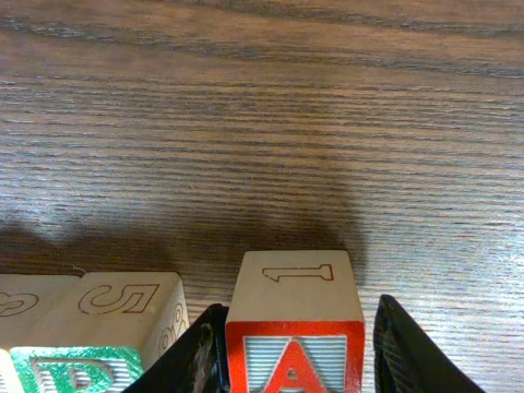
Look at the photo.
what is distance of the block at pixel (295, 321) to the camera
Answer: 7.6cm
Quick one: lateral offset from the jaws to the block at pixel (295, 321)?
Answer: 0.2cm to the right
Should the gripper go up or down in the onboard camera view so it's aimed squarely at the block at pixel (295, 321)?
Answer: up
